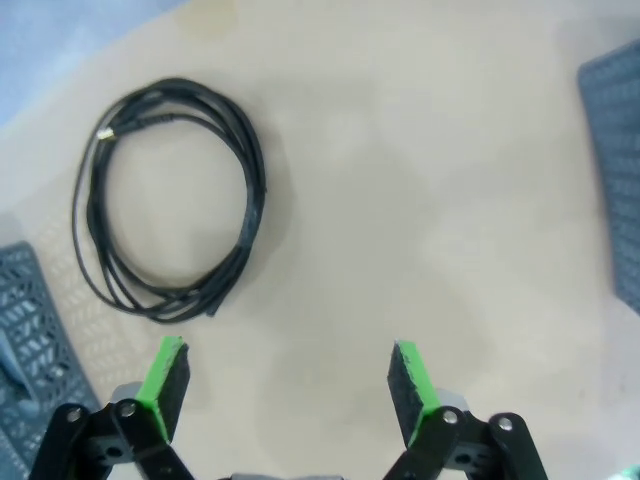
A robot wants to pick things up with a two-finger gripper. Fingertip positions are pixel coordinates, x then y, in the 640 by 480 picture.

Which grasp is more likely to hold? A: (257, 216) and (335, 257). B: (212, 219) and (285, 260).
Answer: B

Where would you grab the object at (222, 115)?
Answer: [[86, 177], [119, 192]]

